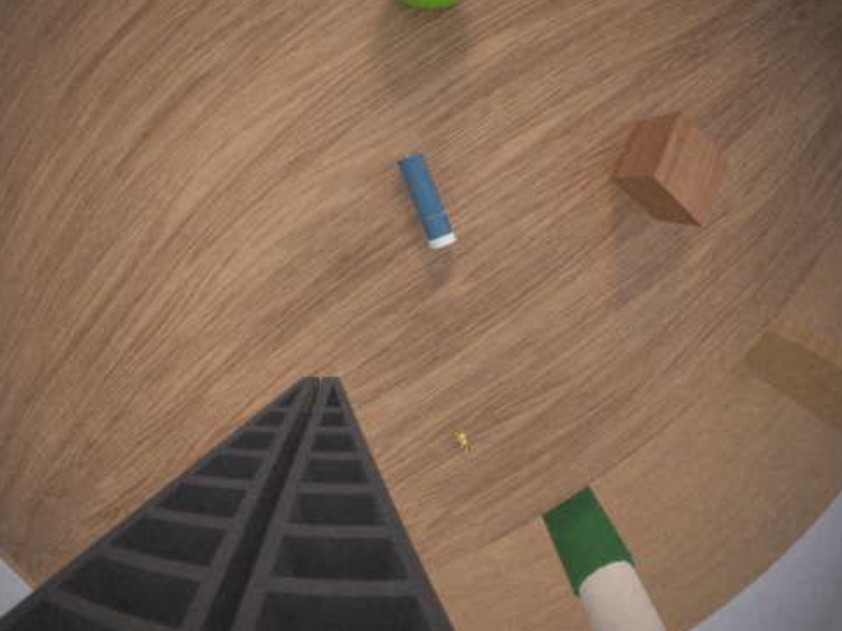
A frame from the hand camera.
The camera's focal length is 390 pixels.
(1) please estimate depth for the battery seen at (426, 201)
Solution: around 25.1 cm
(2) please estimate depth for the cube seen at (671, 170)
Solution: around 19.9 cm
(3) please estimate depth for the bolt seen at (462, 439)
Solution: around 31.7 cm
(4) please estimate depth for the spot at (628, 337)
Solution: around 29.6 cm
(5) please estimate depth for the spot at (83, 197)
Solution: around 26.6 cm
